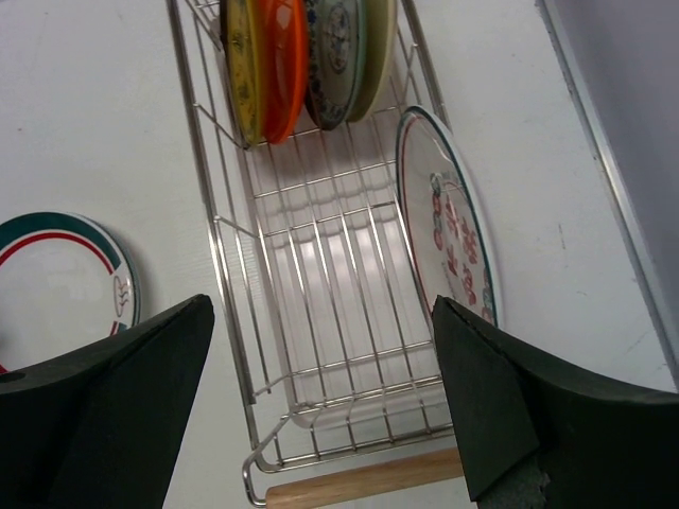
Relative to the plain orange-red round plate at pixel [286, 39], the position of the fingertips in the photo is lower.
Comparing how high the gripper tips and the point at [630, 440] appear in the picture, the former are higher.
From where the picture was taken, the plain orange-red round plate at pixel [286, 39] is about 0.297 m away.
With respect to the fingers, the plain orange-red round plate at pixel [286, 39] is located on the left.
